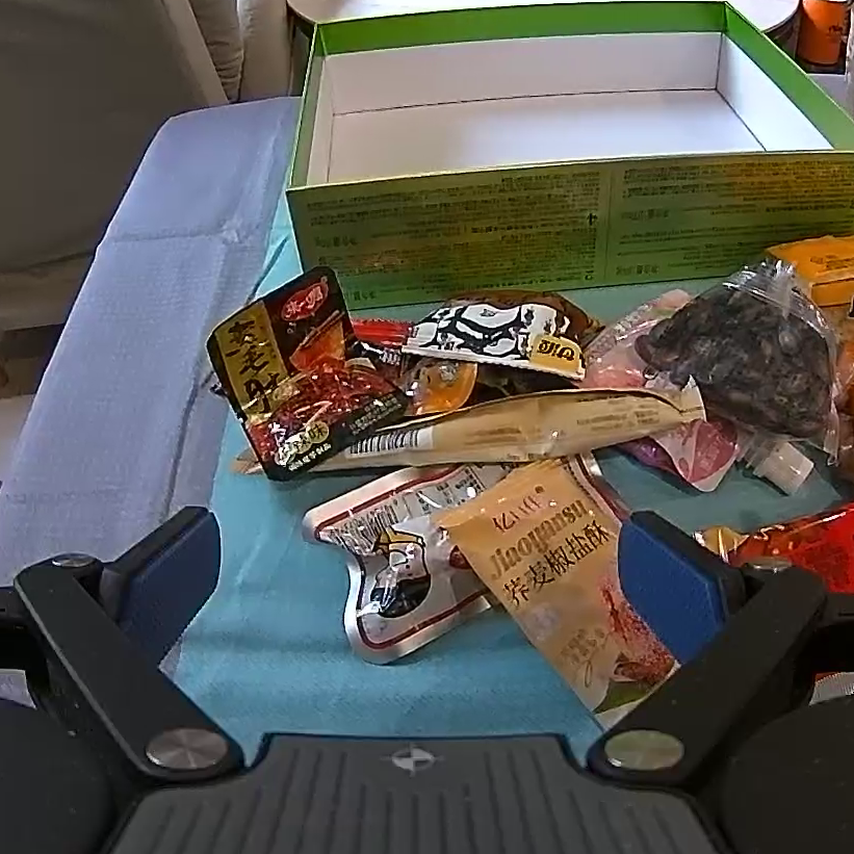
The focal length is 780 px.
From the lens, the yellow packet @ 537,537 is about 9.2 inches away.
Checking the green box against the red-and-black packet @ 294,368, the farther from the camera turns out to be the green box.
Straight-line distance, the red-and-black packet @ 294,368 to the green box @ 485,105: 10.4 inches.
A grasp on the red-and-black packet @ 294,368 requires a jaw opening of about 2.2 inches.
